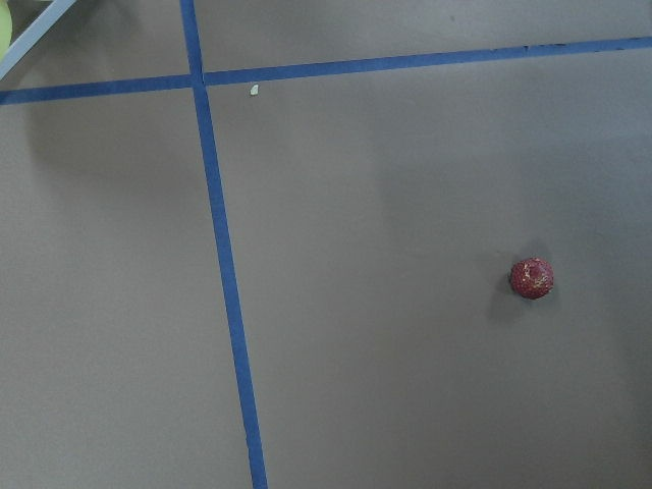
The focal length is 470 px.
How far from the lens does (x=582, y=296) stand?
378mm

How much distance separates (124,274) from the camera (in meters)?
0.322

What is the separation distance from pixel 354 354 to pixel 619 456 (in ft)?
0.757

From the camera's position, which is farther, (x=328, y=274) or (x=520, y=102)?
(x=520, y=102)

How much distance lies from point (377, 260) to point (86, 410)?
22.3cm

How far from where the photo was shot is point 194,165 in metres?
0.336

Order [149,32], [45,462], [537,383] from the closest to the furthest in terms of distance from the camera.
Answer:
1. [45,462]
2. [149,32]
3. [537,383]

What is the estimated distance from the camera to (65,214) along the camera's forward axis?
1.048 feet

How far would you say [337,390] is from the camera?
0.339 metres

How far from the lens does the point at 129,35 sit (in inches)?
13.26

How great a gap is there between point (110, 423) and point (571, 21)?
0.473m

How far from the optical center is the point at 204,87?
34.3 cm

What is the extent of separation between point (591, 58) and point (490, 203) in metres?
0.159

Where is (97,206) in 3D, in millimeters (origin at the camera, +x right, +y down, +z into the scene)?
(-156, -28, 323)

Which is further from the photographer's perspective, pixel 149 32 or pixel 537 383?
pixel 537 383

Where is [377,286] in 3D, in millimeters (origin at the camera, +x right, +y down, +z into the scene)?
(38, 29, 351)

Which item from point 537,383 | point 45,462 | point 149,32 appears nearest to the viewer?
point 45,462

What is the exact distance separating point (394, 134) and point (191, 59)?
0.524 feet

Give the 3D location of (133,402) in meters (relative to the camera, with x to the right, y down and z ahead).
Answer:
(-0.129, 0.104, 0.317)

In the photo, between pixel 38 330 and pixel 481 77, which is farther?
pixel 481 77

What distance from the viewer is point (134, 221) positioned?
327 mm

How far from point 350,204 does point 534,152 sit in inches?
6.23

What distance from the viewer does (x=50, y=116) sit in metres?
0.323
